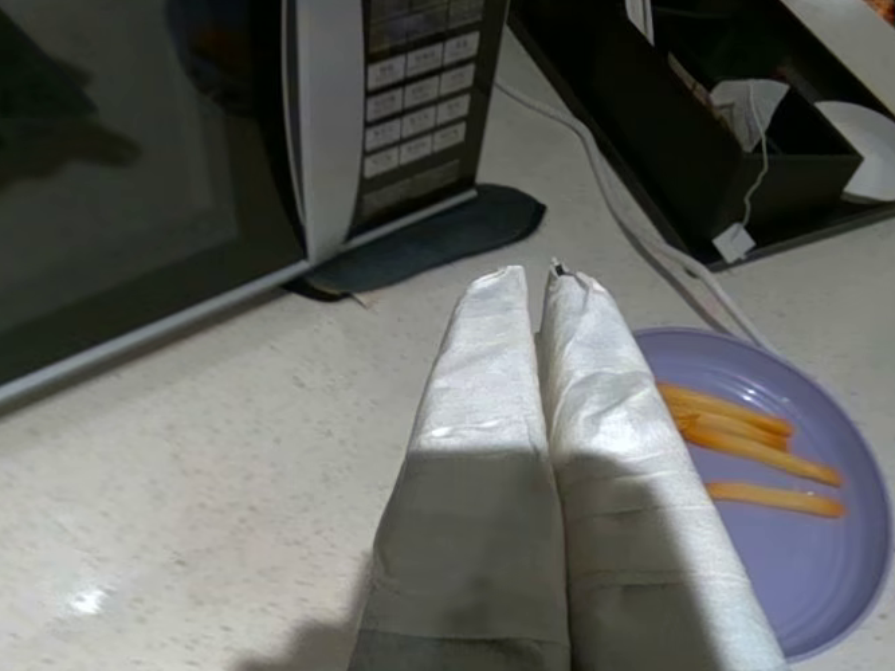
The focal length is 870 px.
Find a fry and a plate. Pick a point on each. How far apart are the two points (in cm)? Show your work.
Fry: at (803, 502), depth ≈ 48.3 cm
Plate: at (892, 160), depth ≈ 62.7 cm
Difference across the image ≈ 25.7 cm
Depth difference = 62.7 - 48.3 = 14.4 cm
Straight-line distance = √(difference across the image² + depth difference²) = √(25.7² + 14.4²) = 29.5 cm
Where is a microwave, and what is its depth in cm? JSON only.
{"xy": [10, 99], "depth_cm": 30.8}
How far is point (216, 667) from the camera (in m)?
0.392
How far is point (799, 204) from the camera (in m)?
0.585
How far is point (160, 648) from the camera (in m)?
0.395
